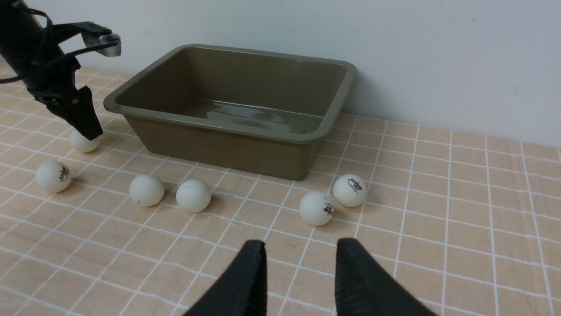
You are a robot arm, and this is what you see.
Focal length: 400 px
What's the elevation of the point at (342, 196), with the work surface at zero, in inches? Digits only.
1.0
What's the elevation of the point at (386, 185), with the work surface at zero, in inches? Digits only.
0.0
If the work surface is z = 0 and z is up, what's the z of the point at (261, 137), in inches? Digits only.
3.4
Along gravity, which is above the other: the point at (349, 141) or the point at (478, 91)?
point at (478, 91)
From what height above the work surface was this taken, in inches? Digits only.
13.4
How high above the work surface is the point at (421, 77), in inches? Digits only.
3.0
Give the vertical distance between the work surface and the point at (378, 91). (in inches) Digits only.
1.8
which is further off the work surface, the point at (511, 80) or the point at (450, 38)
point at (450, 38)
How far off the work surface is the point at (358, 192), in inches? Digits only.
1.2
